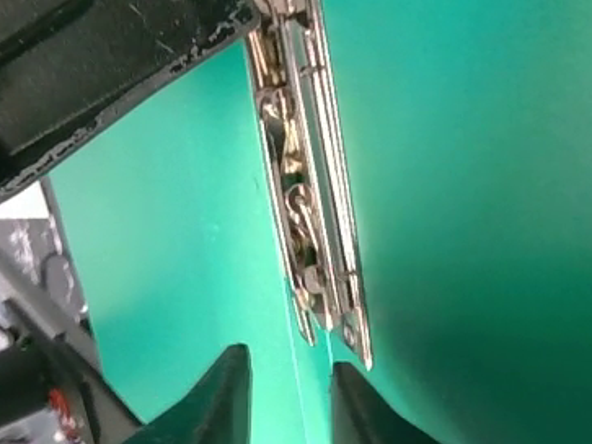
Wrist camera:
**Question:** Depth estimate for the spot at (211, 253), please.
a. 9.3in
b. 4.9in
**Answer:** a

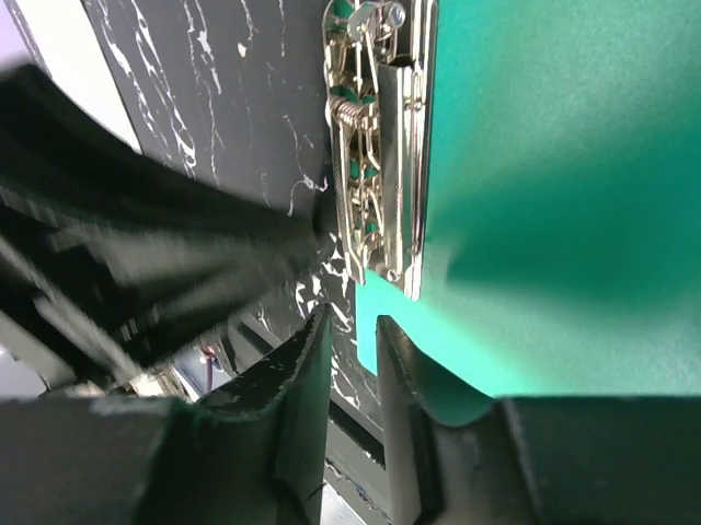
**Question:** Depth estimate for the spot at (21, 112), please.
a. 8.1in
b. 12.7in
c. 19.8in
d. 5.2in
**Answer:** d

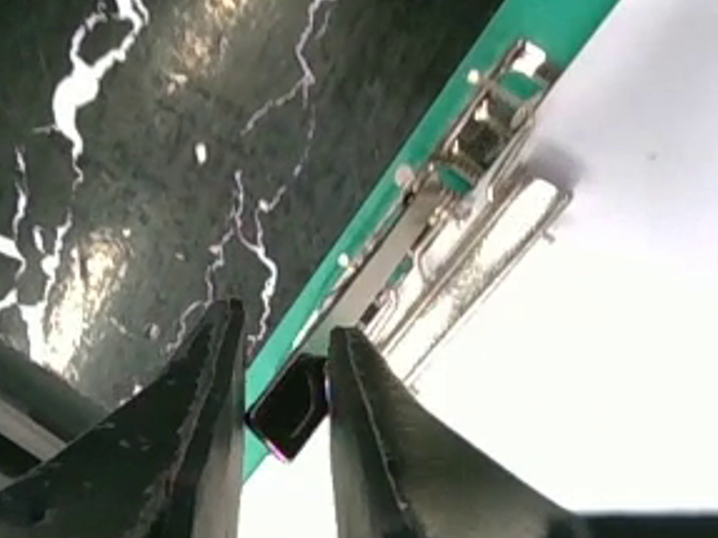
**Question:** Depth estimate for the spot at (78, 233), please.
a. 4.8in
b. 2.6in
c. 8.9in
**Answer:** c

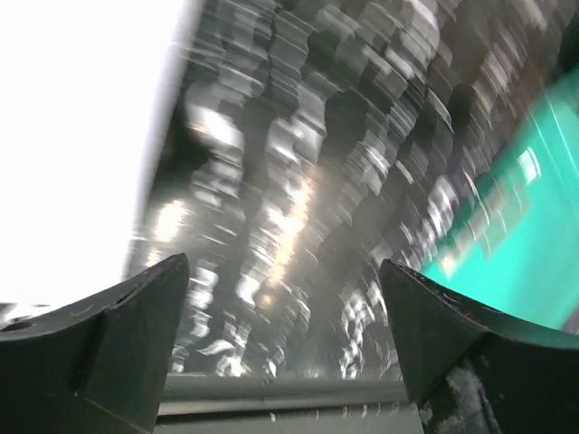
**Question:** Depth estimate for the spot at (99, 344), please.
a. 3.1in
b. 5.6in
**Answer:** a

